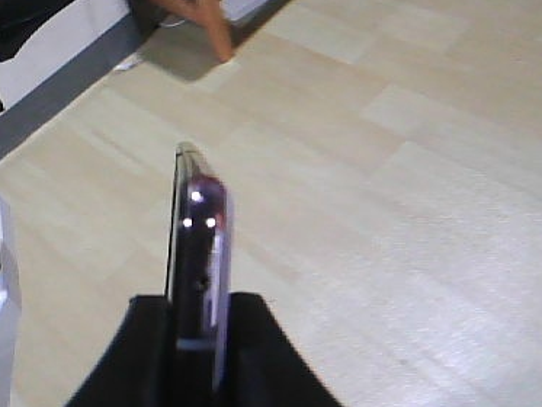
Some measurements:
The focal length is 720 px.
Query: How far do you reckon point (x=178, y=390) is from point (x=401, y=93)?
[A] 1.56m
[B] 6.03m
[C] 3.07m
[D] 11.83m
Result: A
Query: How far away from the viewer does point (x=131, y=212) sit?
[A] 1.54m
[B] 0.89m
Result: A
Query: How far back from point (x=178, y=390) is point (x=401, y=93) along the optical axis?
[A] 1.51m
[B] 1.06m
[C] 0.74m
[D] 0.52m
Result: A
Query: what depth is point (x=147, y=34) at
[A] 1.02m
[B] 1.92m
Result: B
Query: Between point (x=60, y=199) and point (x=288, y=300), which is further from where the shot was taken?
[A] point (x=60, y=199)
[B] point (x=288, y=300)
Result: A
Query: From this vantage point, how far off is point (x=318, y=95)?
[A] 1.65m
[B] 7.69m
[C] 3.56m
Result: A
Query: Give an estimate of the distance between point (x=318, y=95) and point (x=60, y=199).
[A] 0.32m
[B] 2.58m
[C] 0.64m
[D] 1.29m
Result: C
